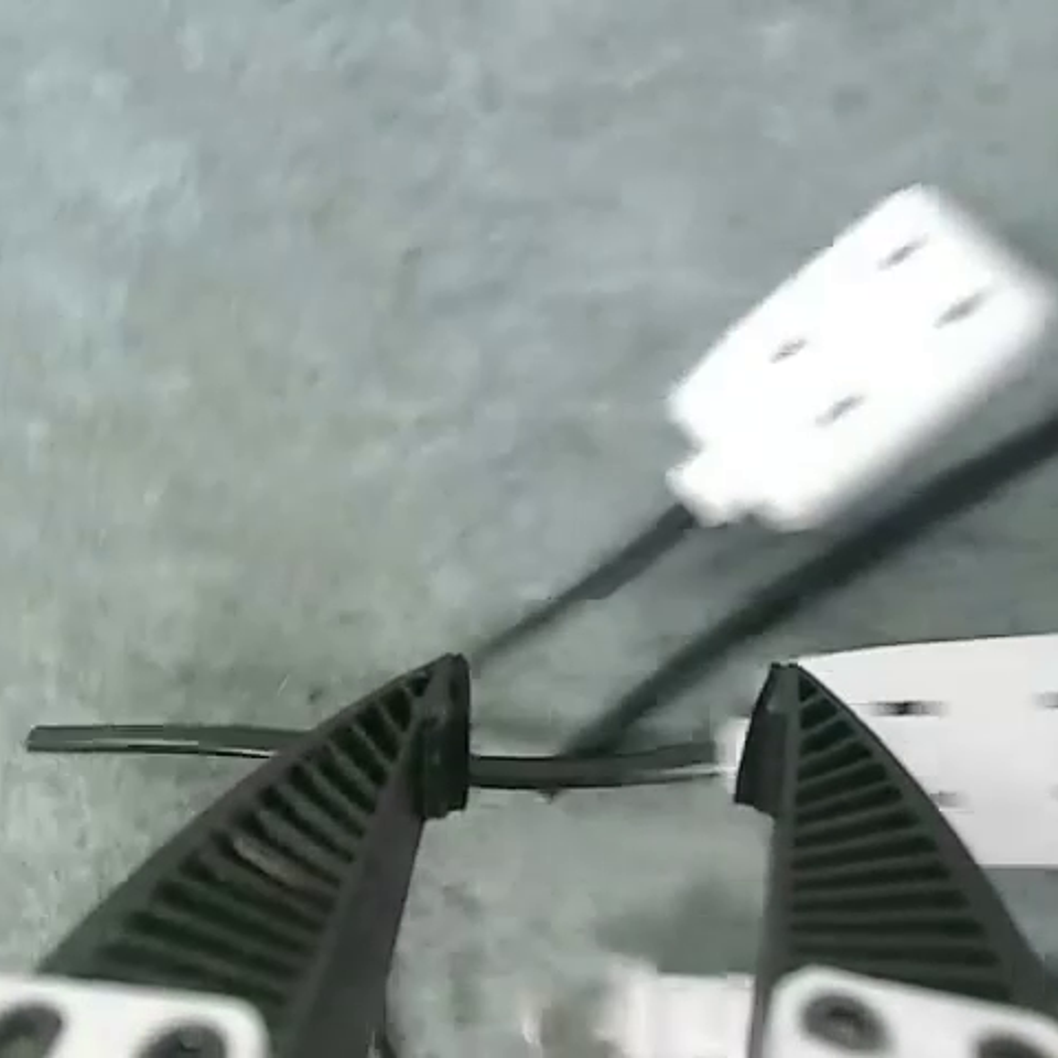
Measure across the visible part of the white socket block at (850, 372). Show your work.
Physical size ≈ 3.3 cm
Edge pixels: (779, 287), (916, 451)
Size in the image = sqrt((916 - 779)^2 + (451 - 287)^2) = 214 px
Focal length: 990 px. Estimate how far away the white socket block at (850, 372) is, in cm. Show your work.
Depth = focal length * physical size / size in the image = 990 * 3.3 / 214 = 15.3 cm
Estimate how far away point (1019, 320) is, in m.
0.14
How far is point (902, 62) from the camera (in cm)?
17.1
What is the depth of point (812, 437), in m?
0.15
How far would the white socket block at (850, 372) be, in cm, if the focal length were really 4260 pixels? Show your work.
Depth = focal length * physical size / size in the image = 4260 * 3.3 / 214 = 65.7 cm
